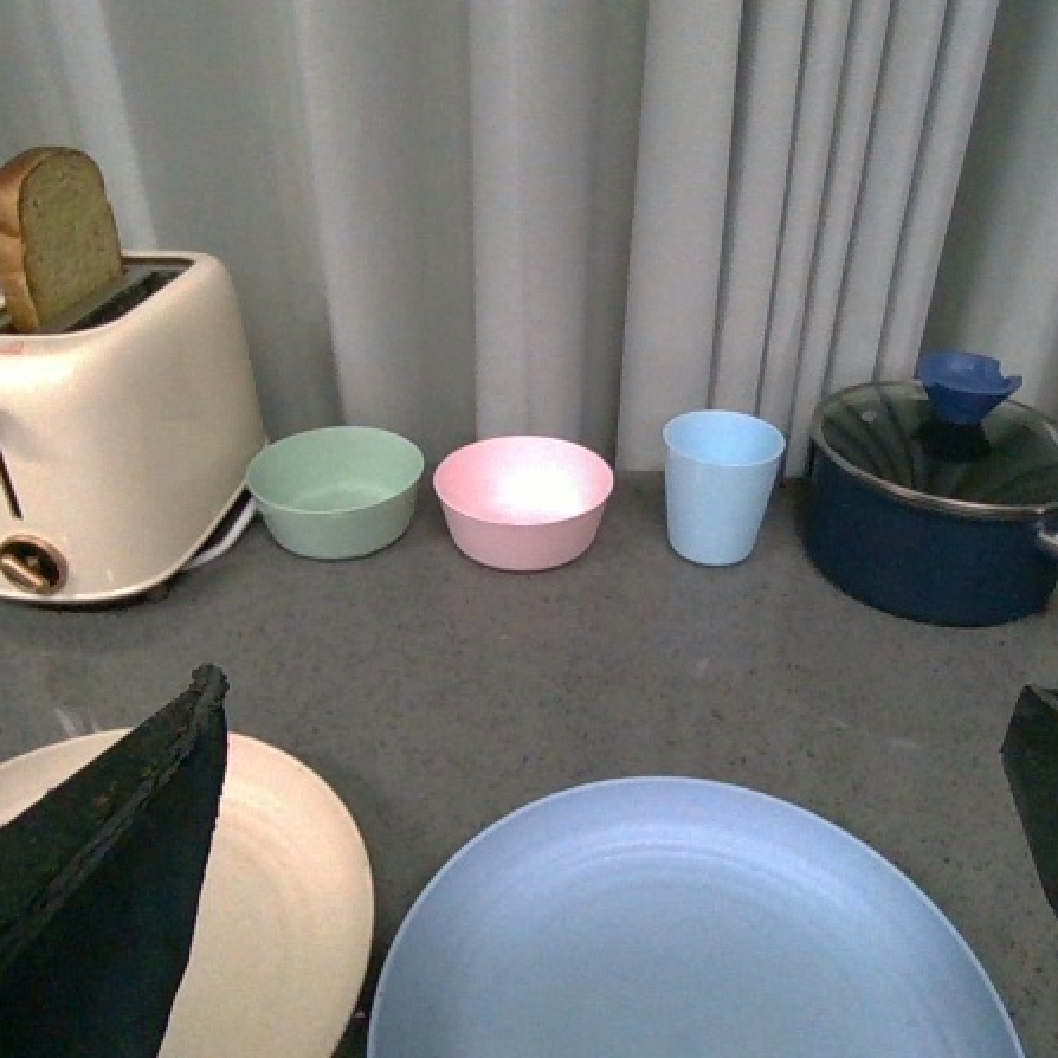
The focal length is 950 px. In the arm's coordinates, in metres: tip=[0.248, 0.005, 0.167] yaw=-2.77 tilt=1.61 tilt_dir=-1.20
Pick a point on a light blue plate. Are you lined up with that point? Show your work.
Light blue plate: at (637, 917)
Going straight down, the gripper lands: below the picture
Offset right in the picture ≈ 0.027 m
Offset up in the picture ≈ 0.186 m
Picture right, in the arm's axes = (cos(yaw), sin(yaw)) = (cos(-2.77), sin(-2.77)) = (-0.932, -0.363)
Picture up, in the arm's axes = (-sin(yaw), cos(yaw)) = (0.363, -0.932)
Move = offset right * picture right + offset up * picture up = 0.027 * (-0.932, -0.363) + 0.186 * (0.363, -0.932) = (0.042, -0.183) m
Goal = tip + move = (0.248, 0.005) + (0.042, -0.183) = (0.290, -0.178) m
Distance to move = sqrt(0.042^2 + (-0.183)^2) = 0.188 m
Lined up (within 0.02 m)? 0.188 >= 0.02, so no
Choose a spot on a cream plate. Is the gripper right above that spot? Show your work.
Cream plate: at (271, 988)
Going straight down, the gripper lands: below the picture
Offset right in the picture ≈ -0.115 m
Offset up in the picture ≈ 0.150 m
Picture right, in the arm's axes = (cos(yaw), sin(yaw)) = (cos(-2.77), sin(-2.77)) = (-0.932, -0.363)
Picture up, in the arm's axes = (-sin(yaw), cos(yaw)) = (0.363, -0.932)
Move = offset right * picture right + offset up * picture up = -0.115 * (-0.932, -0.363) + 0.150 * (0.363, -0.932) = (0.162, -0.098) m
Goal = tip + move = (0.248, 0.005) + (0.162, -0.098) = (0.410, -0.093) m
Distance to move = sqrt(0.162^2 + (-0.098)^2) = 0.189 m
Lined up (within 0.02 m)? 0.189 >= 0.02, so no
